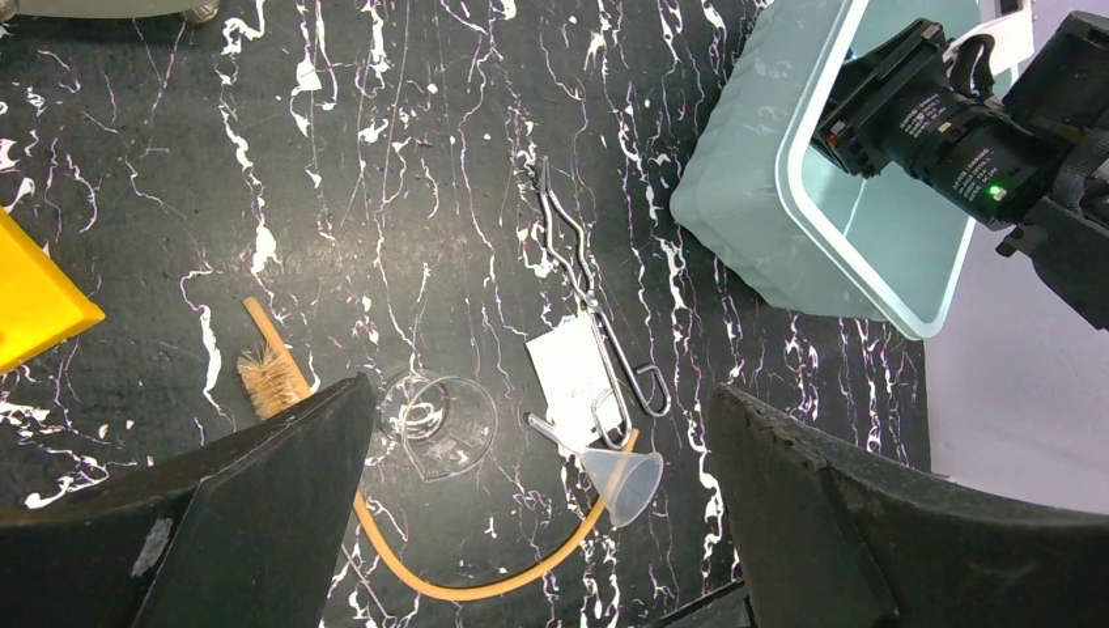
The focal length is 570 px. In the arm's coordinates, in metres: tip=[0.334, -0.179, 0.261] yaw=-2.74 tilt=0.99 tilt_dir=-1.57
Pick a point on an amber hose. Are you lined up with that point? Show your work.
Amber hose: at (455, 594)
Going straight down, the gripper lands at: (344, 349)
Offset right in the picture ≈ 0.074 m
Offset up in the picture ≈ -0.174 m
Picture right, in the arm's axes = (cos(yaw), sin(yaw)) = (cos(-2.74), sin(-2.74)) = (-0.920, -0.391)
Picture up, in the arm's axes = (-sin(yaw), cos(yaw)) = (0.391, -0.920)
Move = offset right × picture right + offset up × picture up = 0.074 × (-0.920, -0.391) + (-0.174) × (0.391, -0.920) = (-0.136, 0.131) m
New position = tip + move = (0.334, -0.179) + (-0.136, 0.131) = (0.198, -0.048) m
Length of the move = √((-0.136)² + 0.131²) = 0.189 m
Lined up (within 0.02 m)? 0.189 ≥ 0.02, so no
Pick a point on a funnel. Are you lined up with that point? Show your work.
Funnel: at (625, 471)
Going straight down, the gripper lands at: (344, 349)
Offset right in the picture ≈ 0.195 m
Offset up in the picture ≈ -0.095 m
Picture right, in the arm's axes = (cos(yaw), sin(yaw)) = (cos(-2.74), sin(-2.74)) = (-0.920, -0.391)
Picture up, in the arm's axes = (-sin(yaw), cos(yaw)) = (0.391, -0.920)
Move = offset right × picture right + offset up × picture up = 0.195 × (-0.920, -0.391) + (-0.095) × (0.391, -0.920) = (-0.217, 0.011) m
New position = tip + move = (0.334, -0.179) + (-0.217, 0.011) = (0.117, -0.168) m
Length of the move = √((-0.217)² + 0.011²) = 0.217 m
Lined up (within 0.02 m)? 0.217 ≥ 0.02, so no
